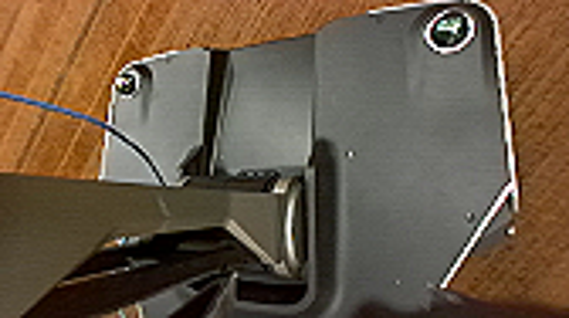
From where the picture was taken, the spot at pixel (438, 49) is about 39.2 cm away.
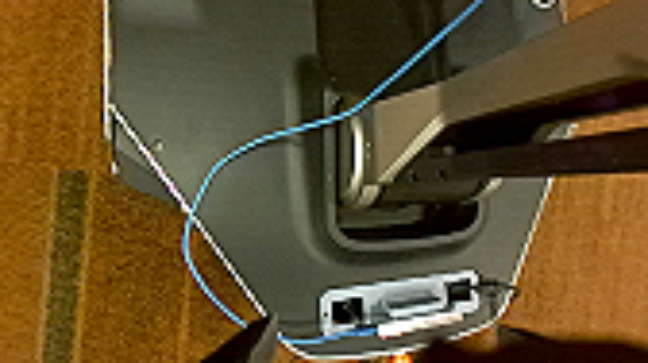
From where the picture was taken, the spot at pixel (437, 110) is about 26.3 cm away.
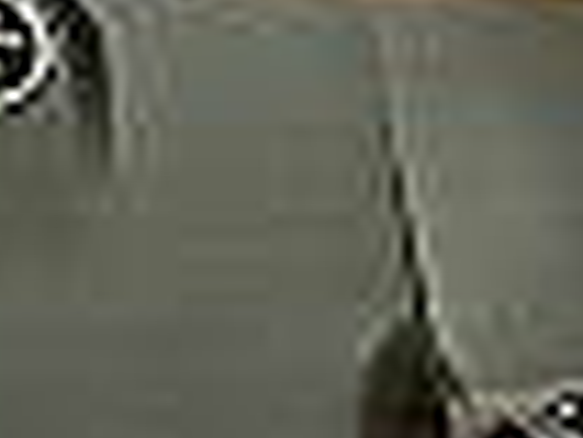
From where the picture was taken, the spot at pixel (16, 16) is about 44.7 cm away.
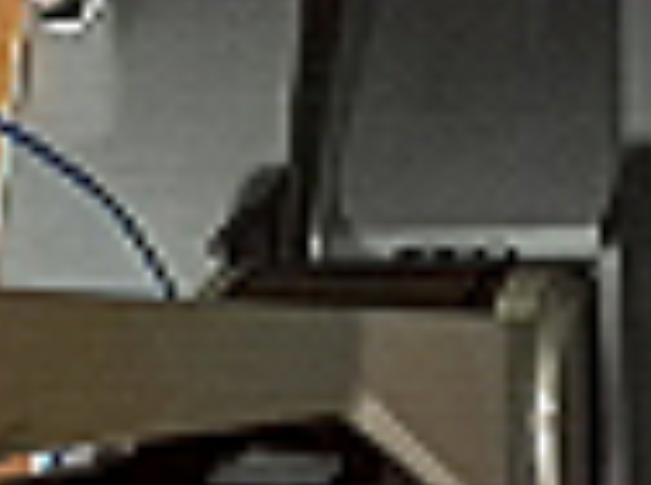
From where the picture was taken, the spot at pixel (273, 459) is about 31.2 cm away.
